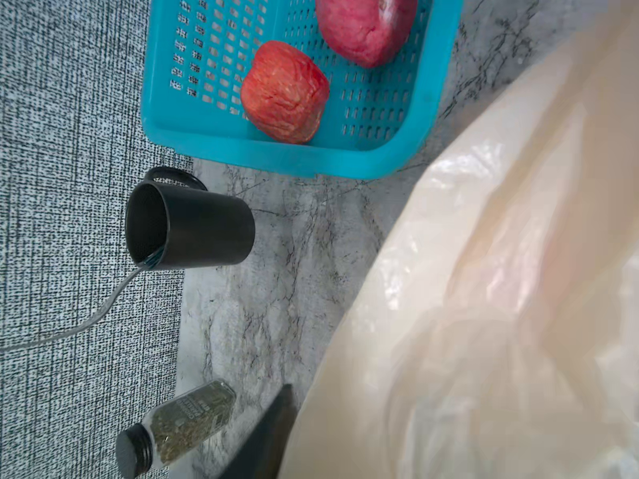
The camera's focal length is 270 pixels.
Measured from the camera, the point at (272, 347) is 296 millimeters away.
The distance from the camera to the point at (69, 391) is 383 millimeters.
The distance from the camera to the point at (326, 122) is 250 millimeters.
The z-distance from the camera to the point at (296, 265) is 279 millimeters.
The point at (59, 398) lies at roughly 377 millimeters from the camera.
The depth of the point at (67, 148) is 333 millimeters.
